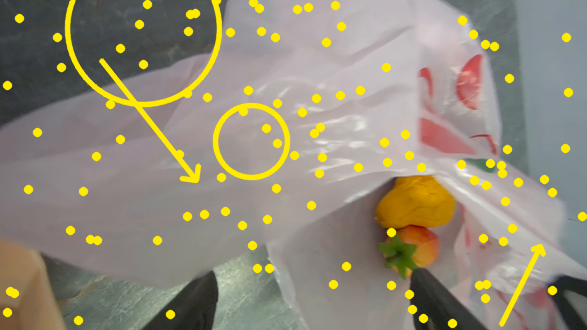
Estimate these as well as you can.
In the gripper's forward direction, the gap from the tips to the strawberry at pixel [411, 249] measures 119mm.
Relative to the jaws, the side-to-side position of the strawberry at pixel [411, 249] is 112mm right.
